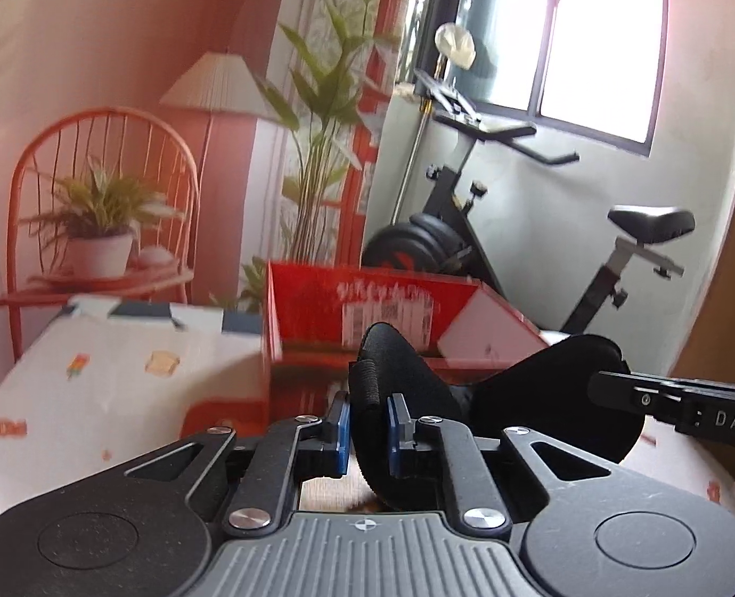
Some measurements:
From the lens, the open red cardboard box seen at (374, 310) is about 49.5 centimeters away.
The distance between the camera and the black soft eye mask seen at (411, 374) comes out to 14.8 centimeters.
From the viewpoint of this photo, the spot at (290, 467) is 7.6 centimeters away.
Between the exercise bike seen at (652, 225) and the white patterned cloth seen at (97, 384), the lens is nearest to the white patterned cloth.
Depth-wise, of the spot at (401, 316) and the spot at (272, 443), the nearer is the spot at (272, 443).
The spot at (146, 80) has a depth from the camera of 53.1 centimeters.
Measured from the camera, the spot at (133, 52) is 48.7 centimeters away.
